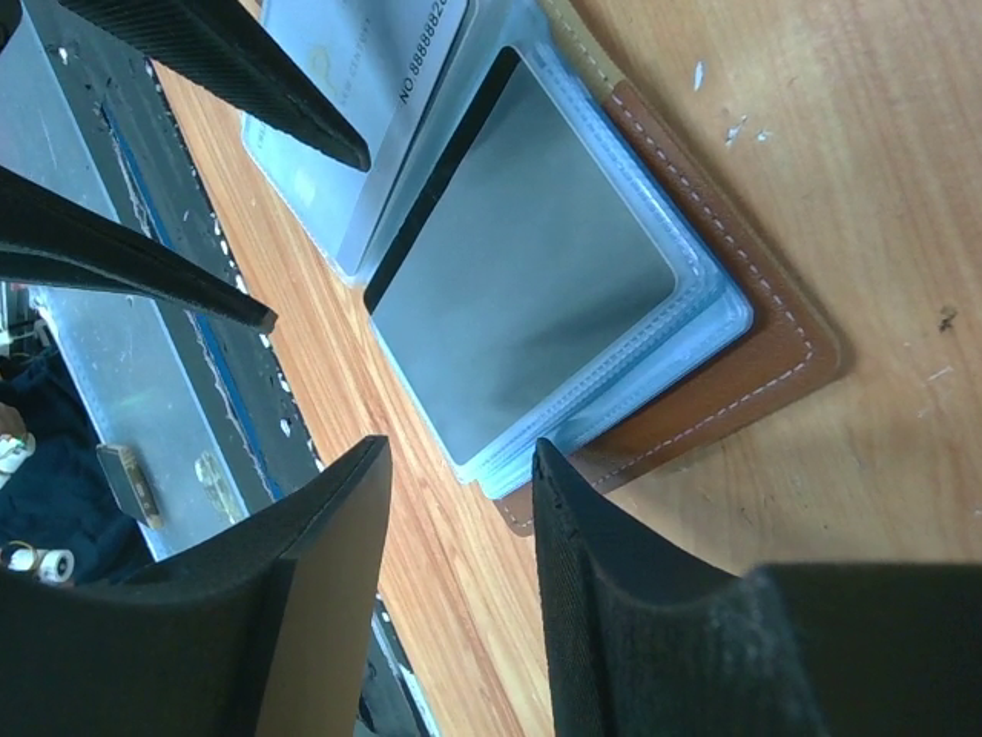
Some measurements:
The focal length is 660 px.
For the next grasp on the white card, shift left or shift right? left
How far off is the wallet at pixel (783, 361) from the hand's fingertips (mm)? roughly 72mm
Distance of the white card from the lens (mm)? roughly 139mm
